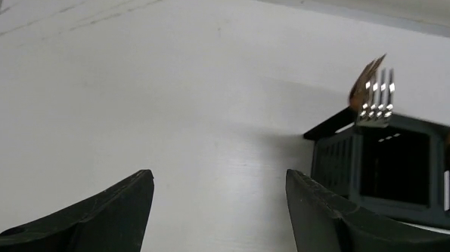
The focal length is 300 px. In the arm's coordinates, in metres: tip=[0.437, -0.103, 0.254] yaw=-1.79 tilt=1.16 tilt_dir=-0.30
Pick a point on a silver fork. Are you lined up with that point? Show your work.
Silver fork: pixel (375, 112)
Spot straight below the gripper: (192, 205)
Error right in the image ≈ 0.155 m
Error up in the image ≈ 0.072 m
Image right, in the arm's axes = (cos(yaw), sin(yaw)) = (cos(-1.79), sin(-1.79)) = (-0.217, -0.976)
Image up, in the arm's axes = (-sin(yaw), cos(yaw)) = (0.976, -0.217)
Move = error right × image right + error up × image up = 0.155 × (-0.217, -0.976) + 0.072 × (0.976, -0.217) = (0.037, -0.167) m
Goal = tip + move = (0.437, -0.103) + (0.037, -0.167) = (0.474, -0.270) m
Length of the move = √(0.037² + (-0.167)²) = 0.171 m
Lined up (within 0.02 m)? 0.171 ≥ 0.02, so no
